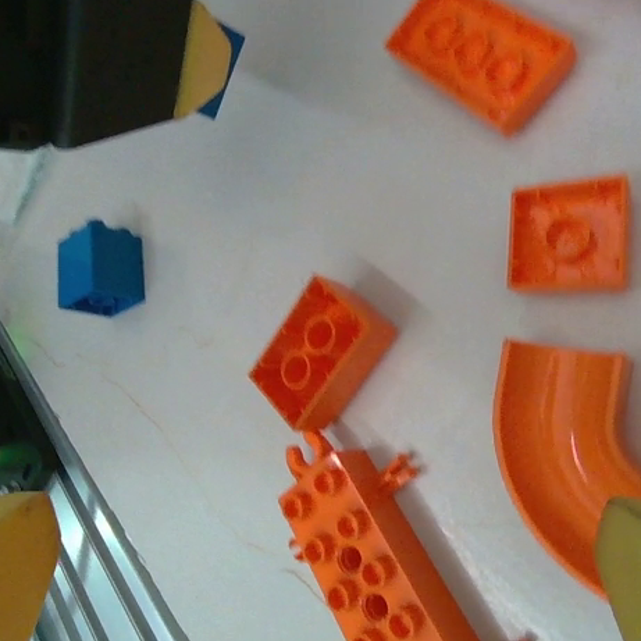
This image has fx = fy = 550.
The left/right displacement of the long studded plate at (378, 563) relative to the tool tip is 1.6 cm to the right.
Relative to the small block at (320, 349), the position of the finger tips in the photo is lower.
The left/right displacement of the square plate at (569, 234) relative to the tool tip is 7.2 cm to the right.
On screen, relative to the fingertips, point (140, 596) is lower.
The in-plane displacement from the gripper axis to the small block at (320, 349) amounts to 0.2 cm to the left and 2.2 cm down.
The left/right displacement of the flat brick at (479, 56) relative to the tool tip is 5.1 cm to the right.
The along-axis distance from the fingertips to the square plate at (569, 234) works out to 8.8 cm.
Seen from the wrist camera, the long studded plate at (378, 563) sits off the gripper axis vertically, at 6.7 cm down.
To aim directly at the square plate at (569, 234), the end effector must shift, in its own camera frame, up.
